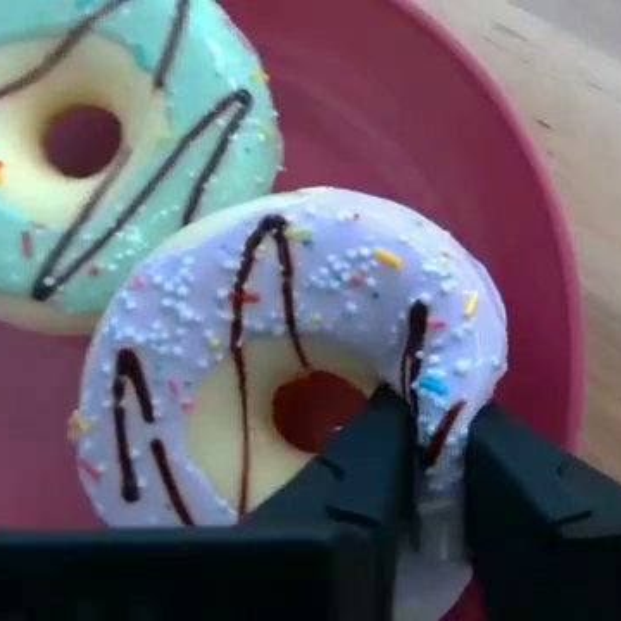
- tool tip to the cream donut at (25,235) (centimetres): 8
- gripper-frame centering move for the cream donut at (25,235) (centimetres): 8 left, then 3 up
